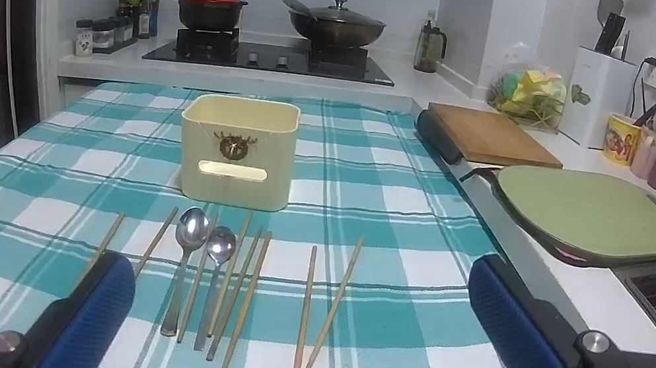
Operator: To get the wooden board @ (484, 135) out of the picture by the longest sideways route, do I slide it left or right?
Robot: left
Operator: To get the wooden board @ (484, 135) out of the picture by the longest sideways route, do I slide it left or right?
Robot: left
